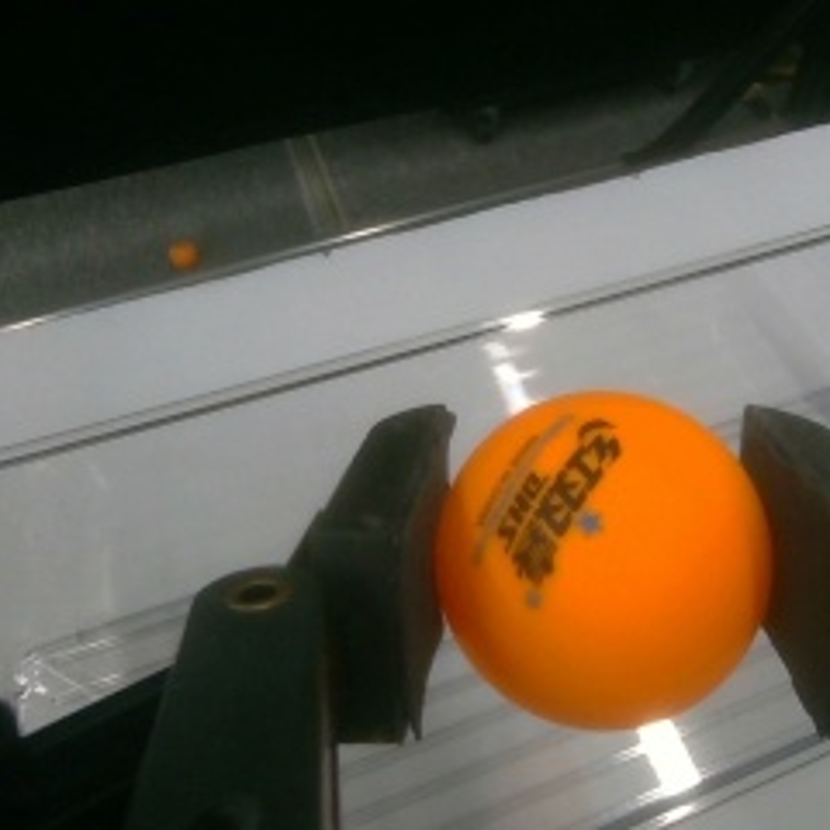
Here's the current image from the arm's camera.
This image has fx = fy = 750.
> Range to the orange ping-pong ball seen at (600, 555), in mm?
It's about 74 millimetres away.
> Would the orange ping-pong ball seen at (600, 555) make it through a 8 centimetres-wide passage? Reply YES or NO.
YES
